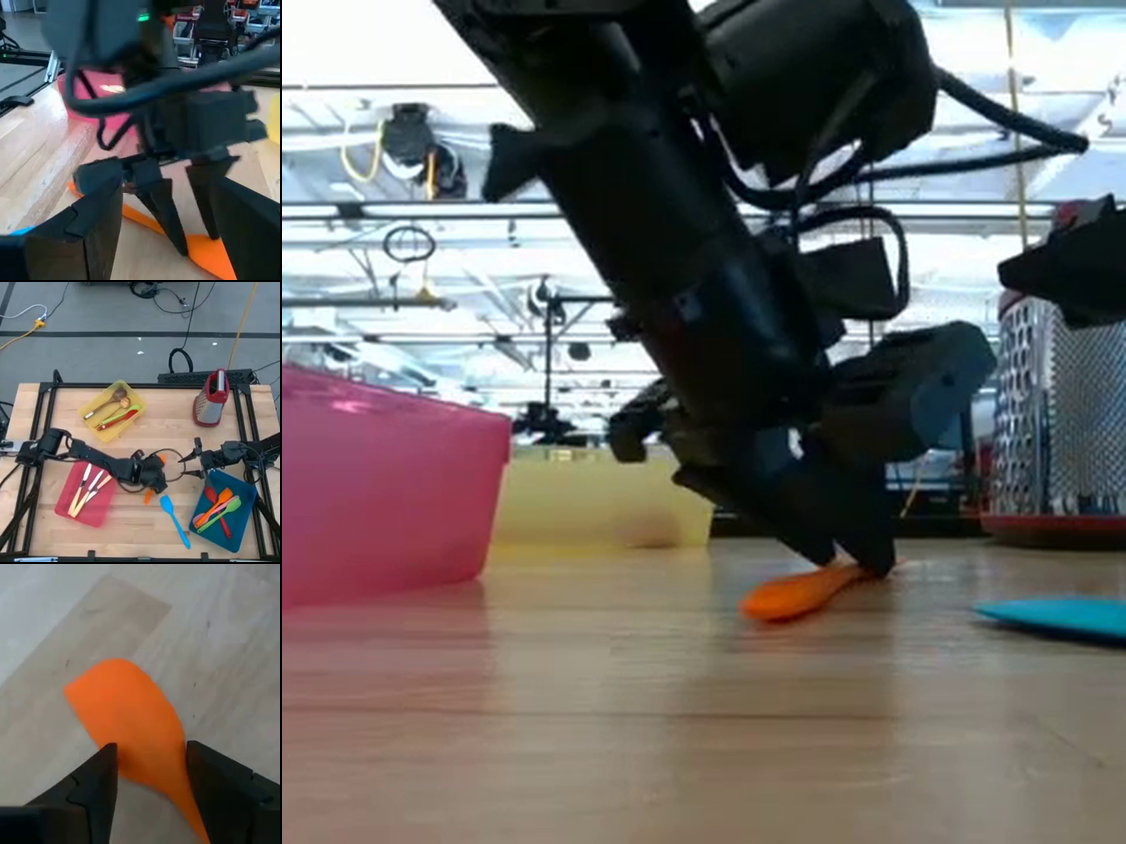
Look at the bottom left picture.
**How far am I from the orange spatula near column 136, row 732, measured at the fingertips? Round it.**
1 centimeter

